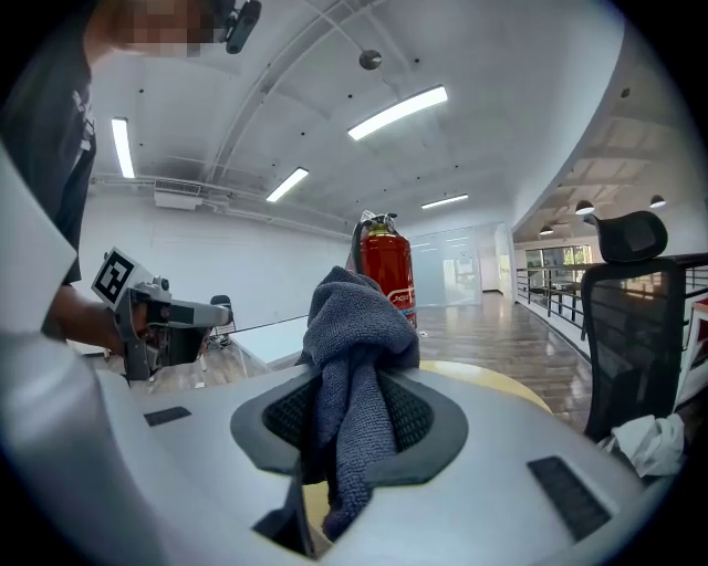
Range to point <434, 212>? Use feet. Return JSON.
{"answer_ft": 16.2}

Range to point <243, 244>? Use feet. Return JSON.
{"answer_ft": 12.4}

Range to point <459, 211>? Use feet. Return JSON.
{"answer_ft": 14.6}

Range to point <281, 211>? Use feet. Return JSON.
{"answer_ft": 14.0}

Range to point <331, 175>? Use feet. Return JSON.
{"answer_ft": 12.4}

Range to point <492, 366>? Use feet. Return JSON.
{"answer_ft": 4.5}

How far away does point <475, 269> sit from the point where this was shot? Use feet. Return JSON.
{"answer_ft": 14.2}

What is the Euclidean distance between point <331, 175> and point <492, 366>? Use feet. Return JSON.
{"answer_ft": 15.7}

